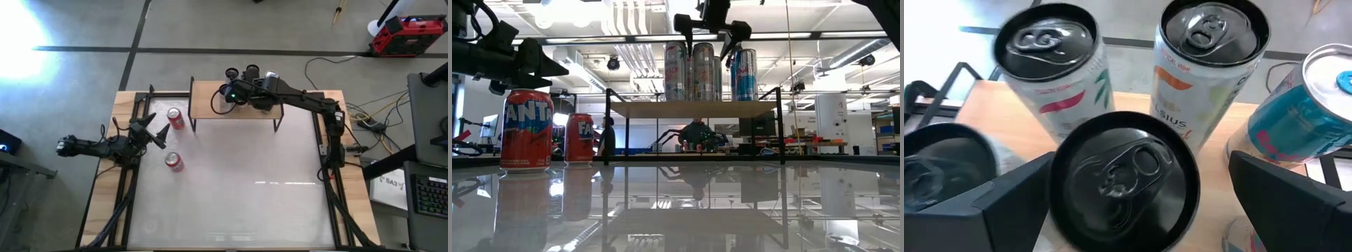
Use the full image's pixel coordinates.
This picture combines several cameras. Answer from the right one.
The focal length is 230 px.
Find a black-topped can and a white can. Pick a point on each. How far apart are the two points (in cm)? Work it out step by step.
Black-topped can: pixel (1124, 178), depth ≈ 8.9 cm
White can: pixel (1047, 63), depth ≈ 10.8 cm
Offset in the image plane ≈ 6.2 cm
Depth offset = 10.8 − 8.9 = 1.9 cm
Total distance = √(offset in the image plane² + depth offset²) = √(6.2² + 1.9²) = 6.5 cm
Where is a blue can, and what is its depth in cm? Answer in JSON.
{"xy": [1303, 105], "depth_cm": 12.2}
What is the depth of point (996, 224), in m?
0.064
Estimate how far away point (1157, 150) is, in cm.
9.4
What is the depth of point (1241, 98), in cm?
139.5
